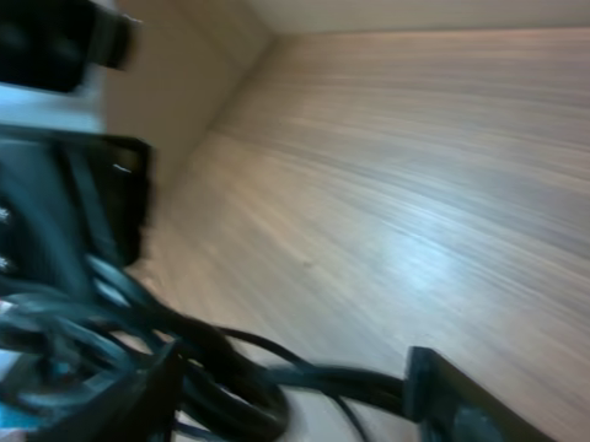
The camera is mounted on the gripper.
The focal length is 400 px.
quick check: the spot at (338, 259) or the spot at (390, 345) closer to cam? spot at (390, 345)
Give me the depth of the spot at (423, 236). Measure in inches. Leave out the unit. 16.5
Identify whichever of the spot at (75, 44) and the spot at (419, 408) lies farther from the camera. spot at (75, 44)
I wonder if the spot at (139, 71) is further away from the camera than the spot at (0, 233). yep
